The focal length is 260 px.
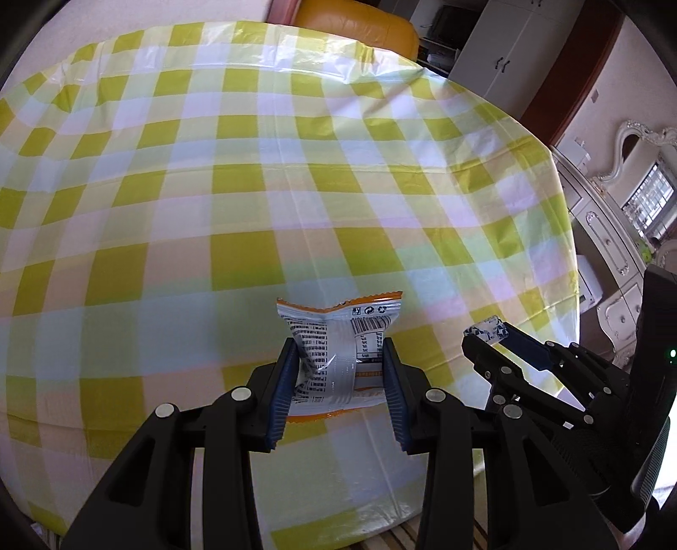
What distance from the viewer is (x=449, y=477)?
0.04 metres

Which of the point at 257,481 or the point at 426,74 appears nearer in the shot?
the point at 257,481

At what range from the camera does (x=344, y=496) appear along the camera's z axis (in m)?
0.12

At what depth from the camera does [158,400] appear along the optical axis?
12.0 centimetres

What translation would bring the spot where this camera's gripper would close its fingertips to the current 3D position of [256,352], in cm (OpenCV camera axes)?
(-5.4, 1.1, 2.9)

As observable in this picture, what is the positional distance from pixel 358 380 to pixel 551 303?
34.7 cm

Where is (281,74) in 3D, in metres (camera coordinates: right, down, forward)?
(-0.097, -0.347, 0.327)

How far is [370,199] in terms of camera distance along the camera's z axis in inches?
11.31

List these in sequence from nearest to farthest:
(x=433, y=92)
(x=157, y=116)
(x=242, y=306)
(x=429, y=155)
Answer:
(x=242, y=306), (x=157, y=116), (x=429, y=155), (x=433, y=92)

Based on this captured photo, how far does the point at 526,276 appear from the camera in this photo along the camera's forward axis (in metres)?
0.30

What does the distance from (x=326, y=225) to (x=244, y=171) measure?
0.376ft

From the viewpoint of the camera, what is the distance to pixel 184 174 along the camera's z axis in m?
0.23

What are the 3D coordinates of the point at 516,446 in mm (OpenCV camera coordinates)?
(49, 46, 49)

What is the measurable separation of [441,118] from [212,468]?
0.52 metres

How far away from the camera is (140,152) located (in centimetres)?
22.3

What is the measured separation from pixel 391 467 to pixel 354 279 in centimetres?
15.0

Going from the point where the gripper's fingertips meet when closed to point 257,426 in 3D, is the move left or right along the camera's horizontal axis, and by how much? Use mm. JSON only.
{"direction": "left", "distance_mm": 24}

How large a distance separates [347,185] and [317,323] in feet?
0.72

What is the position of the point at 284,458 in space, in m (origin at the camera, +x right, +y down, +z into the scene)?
(-0.033, 0.106, 0.127)

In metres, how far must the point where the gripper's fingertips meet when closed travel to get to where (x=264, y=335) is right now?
0.06

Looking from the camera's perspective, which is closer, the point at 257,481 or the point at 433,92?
the point at 257,481

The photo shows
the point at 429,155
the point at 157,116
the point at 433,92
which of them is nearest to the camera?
the point at 157,116

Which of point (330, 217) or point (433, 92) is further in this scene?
point (433, 92)

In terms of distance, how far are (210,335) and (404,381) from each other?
5.06 inches

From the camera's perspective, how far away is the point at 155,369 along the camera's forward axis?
0.13m

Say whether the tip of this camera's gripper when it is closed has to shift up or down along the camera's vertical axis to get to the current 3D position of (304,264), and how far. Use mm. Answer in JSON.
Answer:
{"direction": "up", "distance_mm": 49}

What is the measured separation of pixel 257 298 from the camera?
0.594 feet
